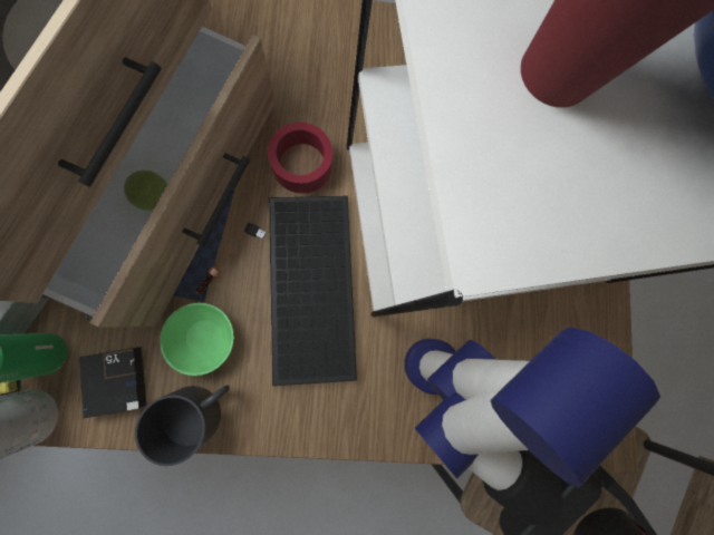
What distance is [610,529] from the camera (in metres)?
0.455

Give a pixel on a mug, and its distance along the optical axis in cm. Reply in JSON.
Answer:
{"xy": [179, 425], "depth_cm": 56.5}

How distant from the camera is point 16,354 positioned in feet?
1.551

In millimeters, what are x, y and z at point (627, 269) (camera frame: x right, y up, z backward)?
(169, -1, -235)

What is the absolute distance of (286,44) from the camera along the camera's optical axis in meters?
0.676

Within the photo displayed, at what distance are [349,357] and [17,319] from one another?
0.485 meters

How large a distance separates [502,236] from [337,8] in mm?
665

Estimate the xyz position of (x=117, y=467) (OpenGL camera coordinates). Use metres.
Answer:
(-0.859, -0.719, -1.349)

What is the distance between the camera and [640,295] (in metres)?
1.602

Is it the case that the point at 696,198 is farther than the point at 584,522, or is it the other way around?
the point at 584,522

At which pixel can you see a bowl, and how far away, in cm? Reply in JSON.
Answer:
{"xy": [196, 339], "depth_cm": 58.5}

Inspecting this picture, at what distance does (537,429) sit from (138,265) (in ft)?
1.478

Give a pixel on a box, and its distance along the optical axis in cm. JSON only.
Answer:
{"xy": [112, 382], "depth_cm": 54.6}

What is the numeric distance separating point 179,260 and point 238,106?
237mm

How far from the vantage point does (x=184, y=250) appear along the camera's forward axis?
557mm

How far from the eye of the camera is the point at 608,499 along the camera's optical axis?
1.018 m

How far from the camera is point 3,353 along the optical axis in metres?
0.455

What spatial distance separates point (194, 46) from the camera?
1.862 feet

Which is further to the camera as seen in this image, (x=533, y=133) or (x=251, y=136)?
(x=251, y=136)
